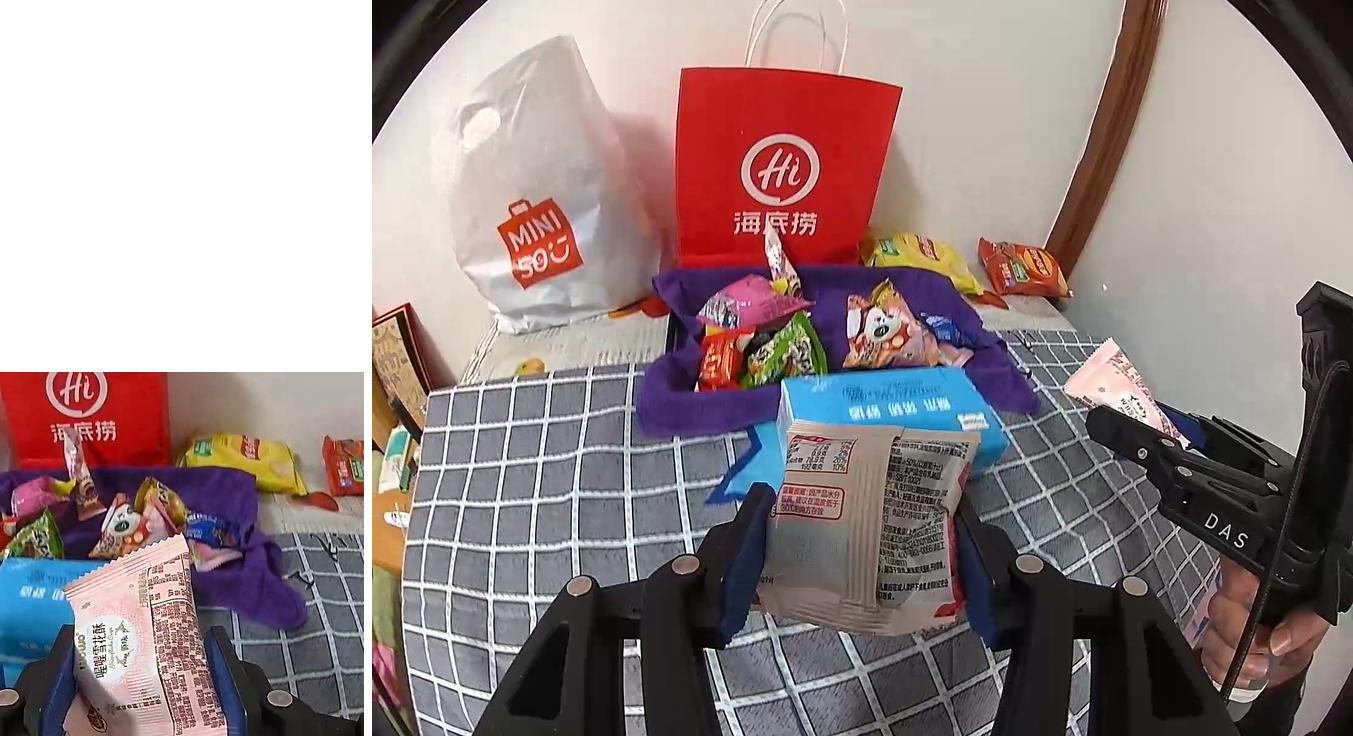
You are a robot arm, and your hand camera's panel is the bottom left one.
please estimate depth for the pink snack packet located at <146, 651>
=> ~98 millimetres
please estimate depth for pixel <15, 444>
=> ~438 millimetres
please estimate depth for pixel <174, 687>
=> ~91 millimetres
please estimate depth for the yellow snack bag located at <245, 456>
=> ~474 millimetres
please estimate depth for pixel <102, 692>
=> ~94 millimetres
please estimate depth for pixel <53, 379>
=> ~371 millimetres
